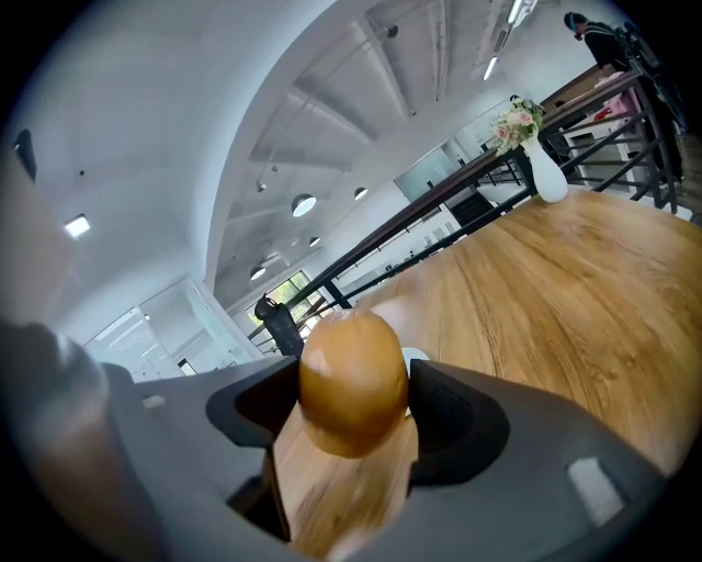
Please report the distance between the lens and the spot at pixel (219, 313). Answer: Approx. 7.0 ft
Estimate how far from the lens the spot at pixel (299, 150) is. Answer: Approx. 10.6 ft
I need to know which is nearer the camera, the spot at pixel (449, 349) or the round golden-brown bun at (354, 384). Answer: The round golden-brown bun at (354, 384)
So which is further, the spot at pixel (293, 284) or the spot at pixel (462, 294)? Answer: The spot at pixel (293, 284)
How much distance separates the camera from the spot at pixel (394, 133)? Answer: Approx. 13.7 ft
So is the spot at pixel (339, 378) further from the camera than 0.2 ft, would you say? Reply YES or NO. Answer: YES
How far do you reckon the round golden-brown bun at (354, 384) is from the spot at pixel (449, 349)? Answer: Approx. 0.9 ft
